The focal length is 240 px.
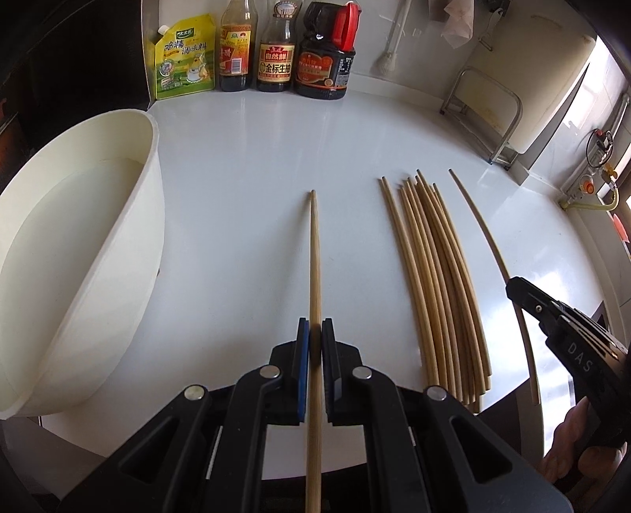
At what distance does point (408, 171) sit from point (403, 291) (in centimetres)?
17.4

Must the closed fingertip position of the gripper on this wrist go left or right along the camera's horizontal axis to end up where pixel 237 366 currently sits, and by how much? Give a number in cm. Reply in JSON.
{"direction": "left", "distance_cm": 4.8}

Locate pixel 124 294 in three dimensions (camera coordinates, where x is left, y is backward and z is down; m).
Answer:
(0.098, -0.096, 0.015)

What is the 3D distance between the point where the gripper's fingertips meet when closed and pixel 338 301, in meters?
0.04

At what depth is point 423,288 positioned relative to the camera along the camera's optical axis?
0.19 m

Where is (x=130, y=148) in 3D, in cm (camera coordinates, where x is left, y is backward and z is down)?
(18.7, -17.1, -11.8)

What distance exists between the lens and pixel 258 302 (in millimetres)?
160

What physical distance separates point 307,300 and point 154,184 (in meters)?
0.13

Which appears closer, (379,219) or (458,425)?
(458,425)

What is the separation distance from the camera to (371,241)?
0.20 metres

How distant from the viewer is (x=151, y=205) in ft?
0.37

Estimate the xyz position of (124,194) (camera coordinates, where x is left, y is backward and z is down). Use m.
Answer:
(0.169, -0.158, -0.062)

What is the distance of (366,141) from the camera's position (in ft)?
0.97

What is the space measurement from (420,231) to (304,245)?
0.374 feet

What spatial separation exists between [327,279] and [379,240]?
63 millimetres

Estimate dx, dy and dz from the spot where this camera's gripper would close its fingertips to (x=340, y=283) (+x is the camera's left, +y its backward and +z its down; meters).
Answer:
(-0.019, -0.047, -0.021)

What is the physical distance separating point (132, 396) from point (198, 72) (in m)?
0.50

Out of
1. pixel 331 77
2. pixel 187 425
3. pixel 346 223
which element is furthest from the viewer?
pixel 331 77

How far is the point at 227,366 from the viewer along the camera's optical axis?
0.441 ft

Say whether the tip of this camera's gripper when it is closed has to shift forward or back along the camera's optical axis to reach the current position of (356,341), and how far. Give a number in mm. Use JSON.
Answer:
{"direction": "forward", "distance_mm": 26}

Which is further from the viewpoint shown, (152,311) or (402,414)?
(152,311)

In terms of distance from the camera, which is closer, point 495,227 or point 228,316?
point 228,316

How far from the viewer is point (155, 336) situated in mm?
133

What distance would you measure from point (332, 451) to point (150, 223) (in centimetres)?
17.6

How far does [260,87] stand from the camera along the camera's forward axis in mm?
345

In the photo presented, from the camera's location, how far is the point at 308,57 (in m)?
0.29

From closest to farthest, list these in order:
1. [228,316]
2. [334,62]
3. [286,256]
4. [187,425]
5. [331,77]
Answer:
[187,425] → [228,316] → [286,256] → [334,62] → [331,77]
